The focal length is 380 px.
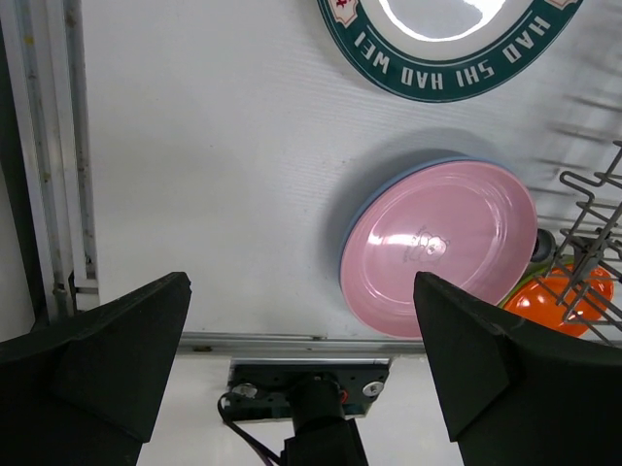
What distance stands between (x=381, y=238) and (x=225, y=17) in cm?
22.7

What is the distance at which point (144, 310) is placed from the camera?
11.4 centimetres

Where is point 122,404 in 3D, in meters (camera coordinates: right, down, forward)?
(-0.051, 0.044, 0.101)

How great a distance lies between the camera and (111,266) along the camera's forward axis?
1.112 ft

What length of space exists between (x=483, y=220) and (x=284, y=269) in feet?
0.685

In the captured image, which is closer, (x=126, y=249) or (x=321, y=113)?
(x=321, y=113)

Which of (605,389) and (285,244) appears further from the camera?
(285,244)

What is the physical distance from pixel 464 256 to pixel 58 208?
1.291ft

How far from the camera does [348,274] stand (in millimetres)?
365

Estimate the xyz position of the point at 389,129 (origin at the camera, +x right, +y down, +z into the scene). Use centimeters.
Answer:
(6.3, -9.1, 31.8)

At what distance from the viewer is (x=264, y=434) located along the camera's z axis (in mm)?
524

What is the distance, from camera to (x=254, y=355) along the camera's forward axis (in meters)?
0.431

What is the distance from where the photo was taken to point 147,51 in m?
0.255

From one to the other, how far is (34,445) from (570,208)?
47.5 cm

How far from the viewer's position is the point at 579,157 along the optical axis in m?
0.371

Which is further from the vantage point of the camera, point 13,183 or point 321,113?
point 13,183

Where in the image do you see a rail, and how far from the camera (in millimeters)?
(49,165), 311 millimeters

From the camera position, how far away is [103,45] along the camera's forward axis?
24.8 centimetres
